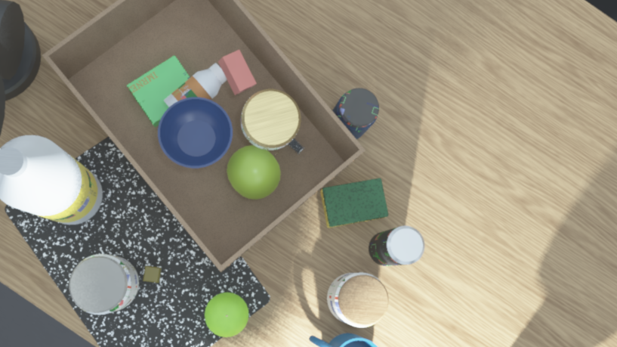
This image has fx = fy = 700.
(1) Give me the range from the camera to the sponge @ (x=354, y=202).
Options: 126.0 in | 72.5 in | 41.8 in
Solution: 41.8 in
(2) How far back from the lens is the box @ (x=158, y=88)?
Options: 83.8 in | 41.3 in
Solution: 41.3 in
(3) does the camera sit more than 82 in from the jar @ (x=358, y=299)
Options: Yes | No
Solution: No
(4) Tell me the distance from the camera to the point at (x=314, y=134).
Options: 60.6 in | 43.0 in
Solution: 43.0 in
(5) the depth at the point at (x=275, y=45)?
Options: 38.8 in | 18.8 in
Solution: 38.8 in
(6) how far the point at (x=350, y=152) from the jar @ (x=358, y=299)
Options: 18.2 in | 39.5 in | 8.4 in
Solution: 8.4 in
(7) distance camera the bottle @ (x=199, y=85)
Options: 19.1 in | 39.6 in | 9.2 in | 4.5 in
Solution: 39.6 in
